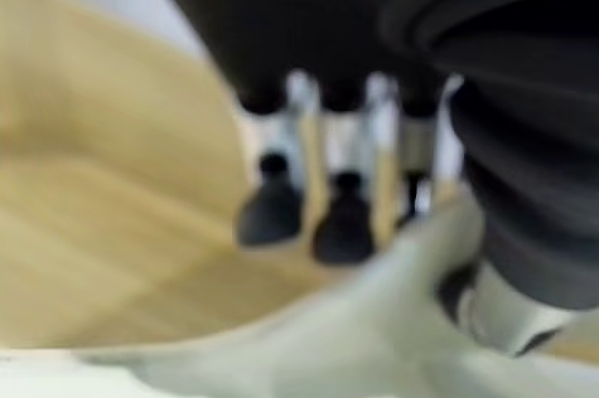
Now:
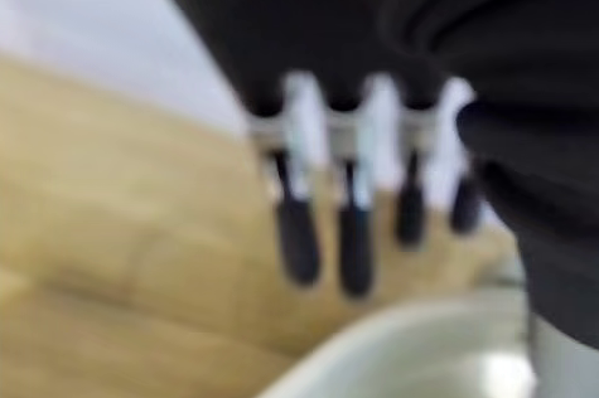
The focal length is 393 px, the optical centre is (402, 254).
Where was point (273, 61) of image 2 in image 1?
on the gripper
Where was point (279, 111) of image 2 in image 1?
on the gripper
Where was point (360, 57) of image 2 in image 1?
on the gripper
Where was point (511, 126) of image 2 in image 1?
on the gripper
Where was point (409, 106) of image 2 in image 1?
on the gripper
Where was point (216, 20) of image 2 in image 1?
on the gripper
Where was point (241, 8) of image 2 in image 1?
on the gripper
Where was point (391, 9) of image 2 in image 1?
on the gripper
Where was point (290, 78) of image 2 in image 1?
on the gripper
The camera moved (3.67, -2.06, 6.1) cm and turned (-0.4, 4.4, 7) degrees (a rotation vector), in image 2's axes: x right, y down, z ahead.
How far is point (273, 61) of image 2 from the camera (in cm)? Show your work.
In image 1: it moves with the camera, so can't triangulate
Estimated depth ≈ 9.1 cm
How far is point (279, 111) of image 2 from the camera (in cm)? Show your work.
In image 1: it moves with the camera, so can't triangulate
Estimated depth ≈ 11.1 cm
